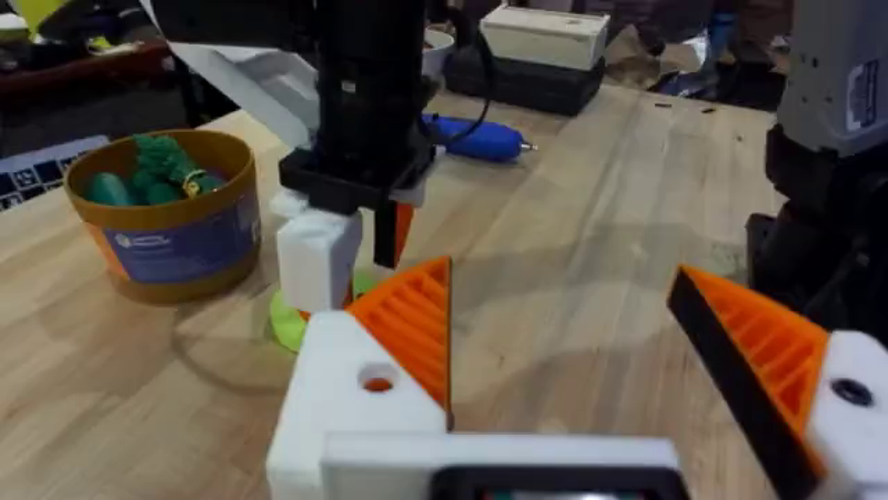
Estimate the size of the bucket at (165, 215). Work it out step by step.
Physical span ~ 14.8 cm
Edges: (153, 133), (181, 301)
Span in pixels = sqrt((181 - 153)**2 + (301 - 133)**2) = 170 px
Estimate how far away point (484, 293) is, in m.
0.44
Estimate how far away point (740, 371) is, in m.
0.16
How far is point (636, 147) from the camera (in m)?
0.70
